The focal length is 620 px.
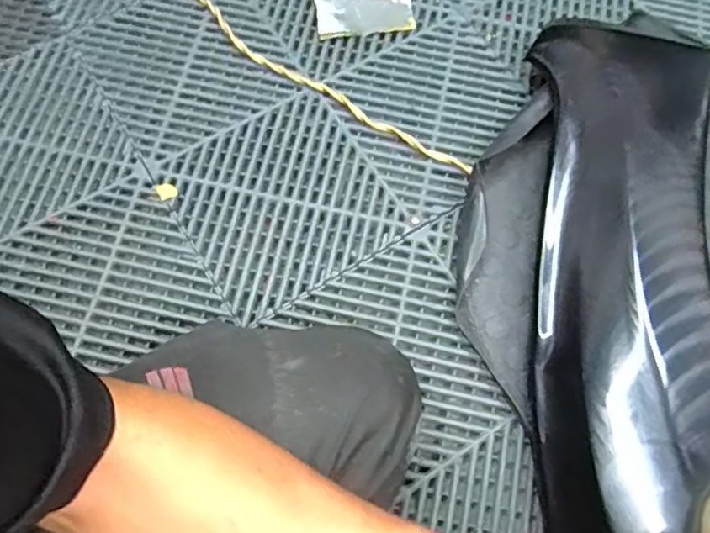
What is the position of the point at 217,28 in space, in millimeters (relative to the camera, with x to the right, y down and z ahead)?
(-155, -269, 703)

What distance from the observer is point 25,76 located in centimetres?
67.8

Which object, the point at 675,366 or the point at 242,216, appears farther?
the point at 242,216

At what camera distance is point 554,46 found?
646 millimetres

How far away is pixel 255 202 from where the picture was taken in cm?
63.4

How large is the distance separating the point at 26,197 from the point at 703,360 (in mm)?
627

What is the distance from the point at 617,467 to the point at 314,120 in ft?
1.443

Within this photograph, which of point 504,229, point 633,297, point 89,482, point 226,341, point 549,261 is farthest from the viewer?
point 504,229

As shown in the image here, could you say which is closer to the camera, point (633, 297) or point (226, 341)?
point (226, 341)

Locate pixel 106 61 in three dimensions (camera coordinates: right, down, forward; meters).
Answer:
(-0.275, -0.227, 0.689)

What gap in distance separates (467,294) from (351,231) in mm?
132

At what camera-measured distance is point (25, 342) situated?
26.6 centimetres

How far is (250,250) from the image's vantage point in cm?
61.2

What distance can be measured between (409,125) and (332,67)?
0.365 ft

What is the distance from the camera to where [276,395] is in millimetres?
424

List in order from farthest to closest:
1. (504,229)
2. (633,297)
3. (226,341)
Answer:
(504,229)
(633,297)
(226,341)

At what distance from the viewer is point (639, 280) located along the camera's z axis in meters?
0.516

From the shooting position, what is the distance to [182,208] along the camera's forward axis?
0.624 m

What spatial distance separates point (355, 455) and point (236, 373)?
9.9 centimetres

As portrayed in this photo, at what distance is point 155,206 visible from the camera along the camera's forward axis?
2.044 feet

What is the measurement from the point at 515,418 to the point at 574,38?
0.390m

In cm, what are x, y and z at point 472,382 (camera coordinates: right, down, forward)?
(10.9, 10.8, 58.0)

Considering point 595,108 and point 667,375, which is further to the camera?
point 595,108
